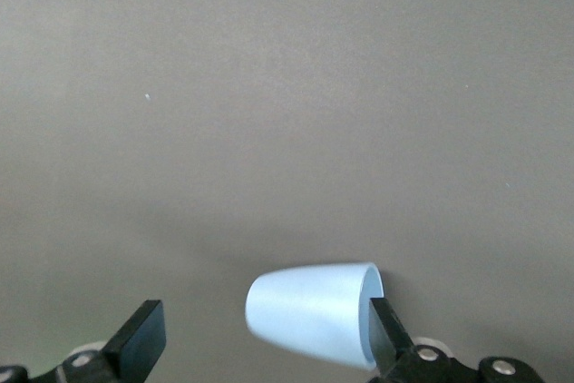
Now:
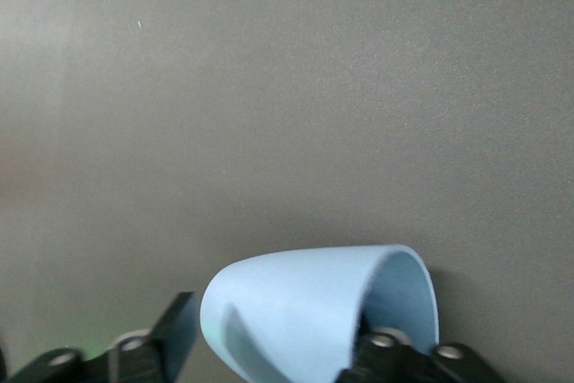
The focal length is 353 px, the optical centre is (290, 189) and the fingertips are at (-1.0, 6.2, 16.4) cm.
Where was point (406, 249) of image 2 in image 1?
[371, 265]
